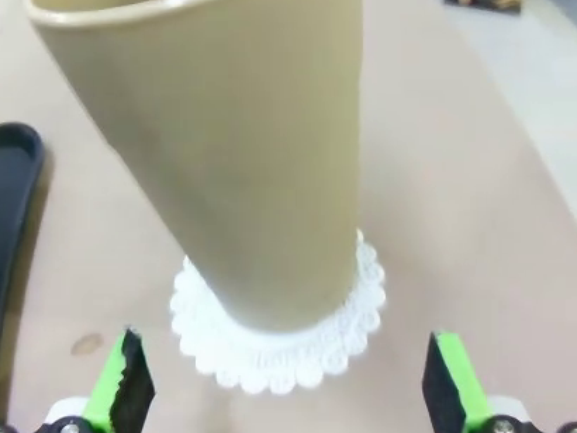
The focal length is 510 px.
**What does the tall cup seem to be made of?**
Ceramic or plastic, by its look

**How much distance lies between the spot at (x=249, y=248) and the white lacy coaster @ (x=275, y=352), point to point in centimeters?**
That's roughly 7.3 centimetres.

**Find the distance between the spot at (x=373, y=114) and the spot at (x=491, y=225). (in centimeters)**
They're about 9.8 centimetres apart.

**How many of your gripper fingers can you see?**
I can see two of my gripper fingers.

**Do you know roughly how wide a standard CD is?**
A standard CD is about 12 centimetres across.

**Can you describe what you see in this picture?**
A tall beige cup stands on a white scalloped coaster on a light tabletop, with part of a dark tray-like object at the left and my green and black gripper fingers at the bottom.

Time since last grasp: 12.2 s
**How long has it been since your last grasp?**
It has been 12.2 seconds since my last grasp.

